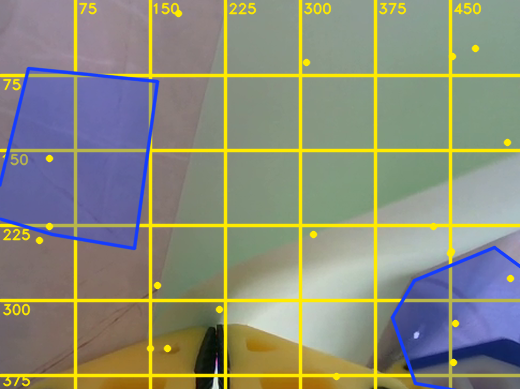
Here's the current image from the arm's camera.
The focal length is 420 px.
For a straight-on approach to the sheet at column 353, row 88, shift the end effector 2.9 centimeters to the right and 5.2 centimeters up.
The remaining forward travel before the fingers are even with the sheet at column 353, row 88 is 1.8 centimeters.
